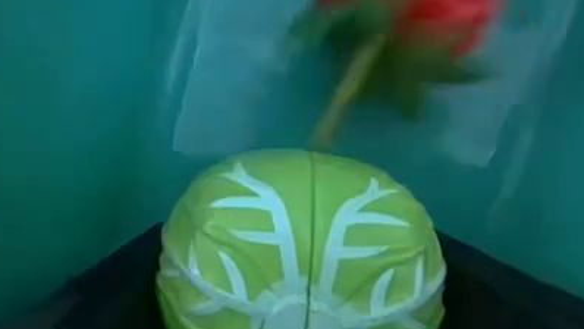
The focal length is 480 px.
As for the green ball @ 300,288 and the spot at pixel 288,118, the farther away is the spot at pixel 288,118.
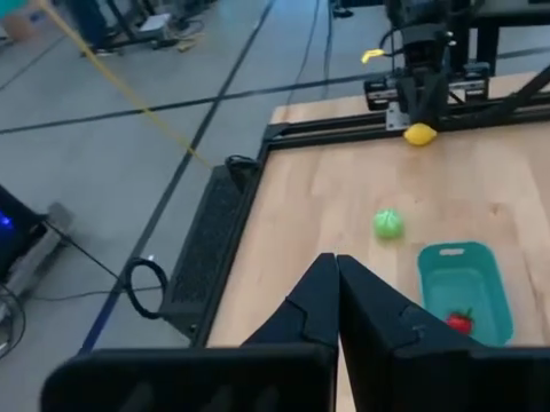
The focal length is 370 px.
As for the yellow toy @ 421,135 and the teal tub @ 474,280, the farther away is the yellow toy.
